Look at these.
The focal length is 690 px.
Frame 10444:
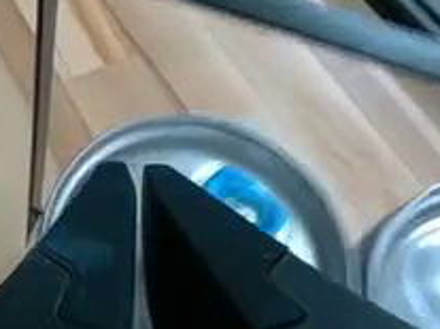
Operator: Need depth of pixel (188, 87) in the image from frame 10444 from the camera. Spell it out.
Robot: Thirty-five centimetres.
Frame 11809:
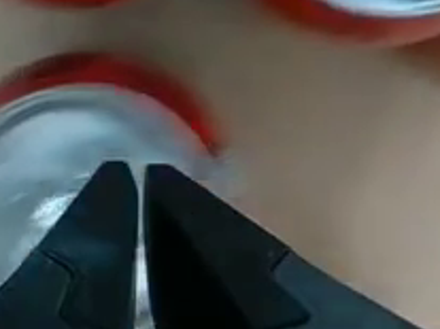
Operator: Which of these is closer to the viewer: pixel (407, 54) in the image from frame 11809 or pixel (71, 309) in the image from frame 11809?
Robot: Pixel (71, 309) in the image from frame 11809.
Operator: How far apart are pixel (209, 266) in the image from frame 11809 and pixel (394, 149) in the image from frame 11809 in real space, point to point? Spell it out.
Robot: Twenty centimetres.
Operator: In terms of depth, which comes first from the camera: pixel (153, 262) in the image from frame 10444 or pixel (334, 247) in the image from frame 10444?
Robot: Pixel (153, 262) in the image from frame 10444.
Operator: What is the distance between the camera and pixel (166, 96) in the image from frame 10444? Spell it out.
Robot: Thirty-five centimetres.
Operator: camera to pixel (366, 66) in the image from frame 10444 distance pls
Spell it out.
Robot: Thirty-nine centimetres.
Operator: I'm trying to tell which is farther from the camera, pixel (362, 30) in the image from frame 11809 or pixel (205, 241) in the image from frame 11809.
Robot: Pixel (362, 30) in the image from frame 11809.
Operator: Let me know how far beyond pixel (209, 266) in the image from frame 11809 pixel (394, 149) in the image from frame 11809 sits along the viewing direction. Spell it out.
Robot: Nineteen centimetres.
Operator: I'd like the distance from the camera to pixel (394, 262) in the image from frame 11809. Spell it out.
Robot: Twenty-seven centimetres.
